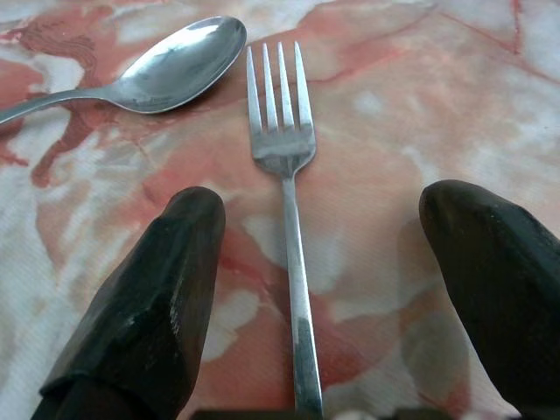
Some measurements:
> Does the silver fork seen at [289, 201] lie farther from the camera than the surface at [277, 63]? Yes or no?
no
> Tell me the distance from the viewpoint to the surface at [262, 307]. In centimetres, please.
Depth: 10.2 cm.
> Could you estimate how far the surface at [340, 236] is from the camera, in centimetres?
It's roughly 11.1 cm from the lens.
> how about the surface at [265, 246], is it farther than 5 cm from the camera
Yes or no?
yes
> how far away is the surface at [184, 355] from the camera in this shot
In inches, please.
Close to 2.5 in.
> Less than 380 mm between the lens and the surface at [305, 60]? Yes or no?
yes
